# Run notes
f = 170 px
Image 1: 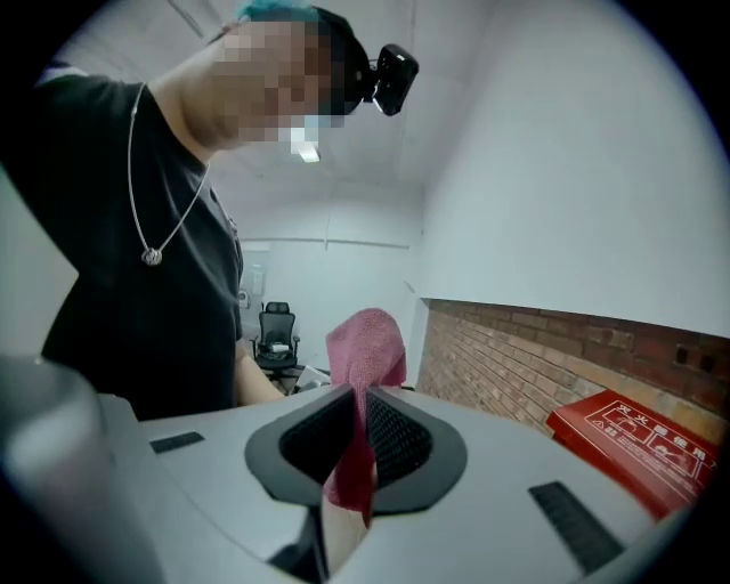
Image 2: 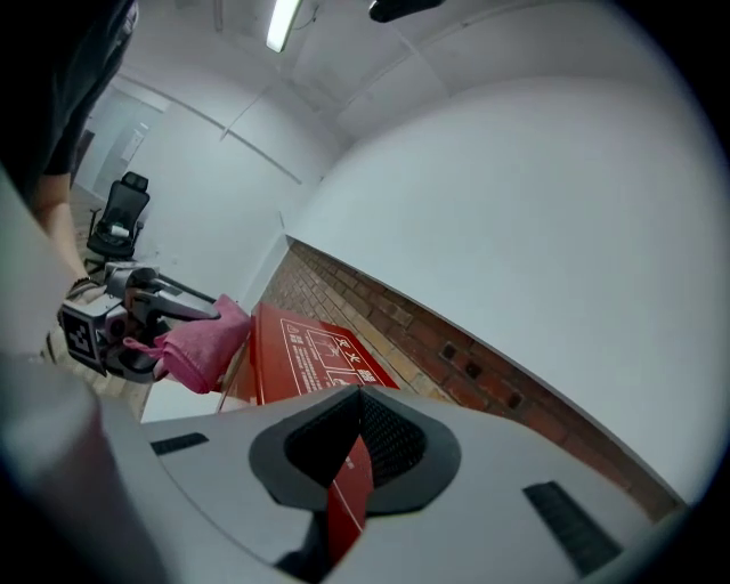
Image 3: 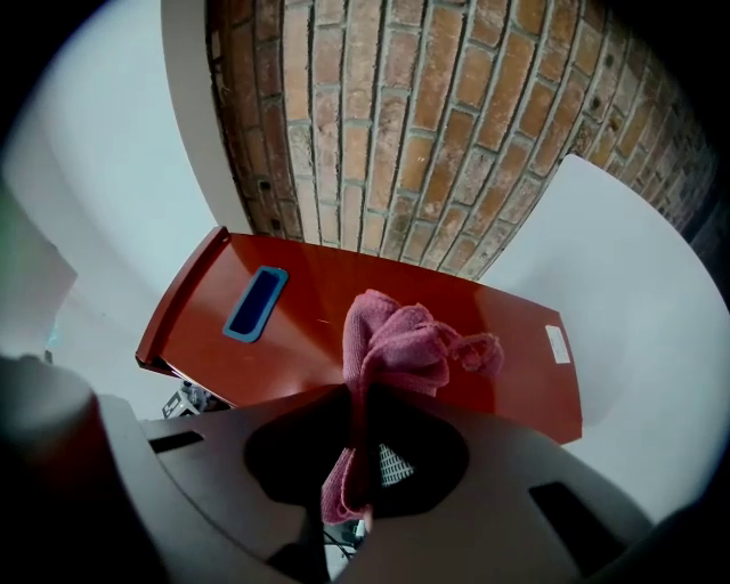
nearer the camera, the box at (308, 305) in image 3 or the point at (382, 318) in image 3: The point at (382, 318) in image 3
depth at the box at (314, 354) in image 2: 0.7 ft
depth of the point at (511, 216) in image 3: 0.9 ft
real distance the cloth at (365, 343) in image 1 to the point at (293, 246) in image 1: 9.6 ft
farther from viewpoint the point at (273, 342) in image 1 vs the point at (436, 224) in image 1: The point at (273, 342) in image 1
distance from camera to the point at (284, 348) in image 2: 0.6 ft
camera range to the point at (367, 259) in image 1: 8.4 ft
